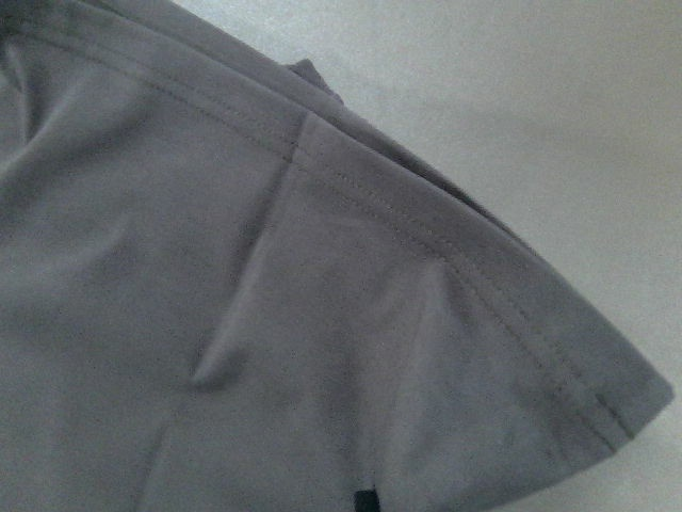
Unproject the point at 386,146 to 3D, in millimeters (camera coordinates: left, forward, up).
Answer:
(-16, 184, 40)

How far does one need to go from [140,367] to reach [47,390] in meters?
0.038

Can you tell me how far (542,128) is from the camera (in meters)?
0.185

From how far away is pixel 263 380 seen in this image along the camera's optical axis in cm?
17.9

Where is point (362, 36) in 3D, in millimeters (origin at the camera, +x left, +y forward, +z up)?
(-8, 193, 85)

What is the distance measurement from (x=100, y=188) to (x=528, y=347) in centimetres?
17.5

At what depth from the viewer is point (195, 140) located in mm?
195

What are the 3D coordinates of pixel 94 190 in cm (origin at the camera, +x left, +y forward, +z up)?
(10.1, 20.0, 2.6)

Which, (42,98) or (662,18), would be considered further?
(42,98)

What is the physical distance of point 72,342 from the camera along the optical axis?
19.1 cm

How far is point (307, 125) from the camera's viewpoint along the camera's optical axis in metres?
0.187

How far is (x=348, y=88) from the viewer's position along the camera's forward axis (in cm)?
19.5

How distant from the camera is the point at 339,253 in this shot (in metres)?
0.188

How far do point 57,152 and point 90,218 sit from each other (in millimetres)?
29

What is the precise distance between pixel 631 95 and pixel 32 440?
10.10 inches

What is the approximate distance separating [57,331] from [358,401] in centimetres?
12.1

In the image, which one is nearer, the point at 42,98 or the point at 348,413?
the point at 348,413

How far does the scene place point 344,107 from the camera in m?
0.188

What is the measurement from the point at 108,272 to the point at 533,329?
0.530ft

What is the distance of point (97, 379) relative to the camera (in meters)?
0.186
